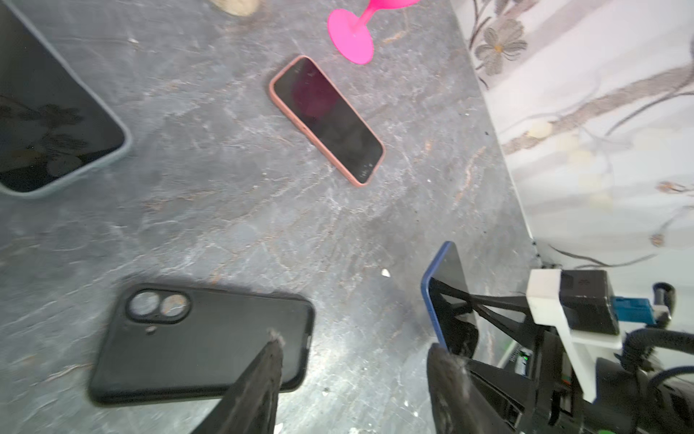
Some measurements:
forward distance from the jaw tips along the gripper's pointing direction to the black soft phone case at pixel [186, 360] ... 0.061 metres
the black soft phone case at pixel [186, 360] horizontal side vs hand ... Left
